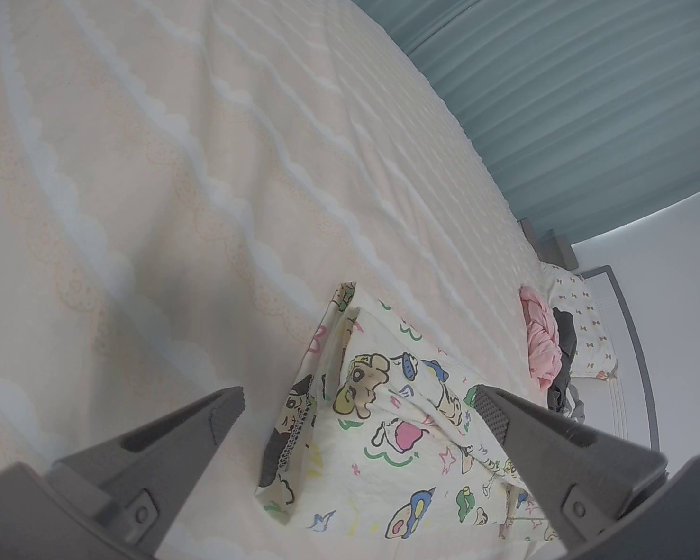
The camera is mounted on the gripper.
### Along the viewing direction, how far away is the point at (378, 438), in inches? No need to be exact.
5 in.

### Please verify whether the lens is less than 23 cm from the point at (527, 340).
No.

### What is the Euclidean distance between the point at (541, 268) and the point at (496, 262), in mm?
951 mm.

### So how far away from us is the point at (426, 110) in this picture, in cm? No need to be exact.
59 cm.

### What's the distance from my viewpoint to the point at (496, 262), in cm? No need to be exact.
53 cm.

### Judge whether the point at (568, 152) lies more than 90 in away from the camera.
No.

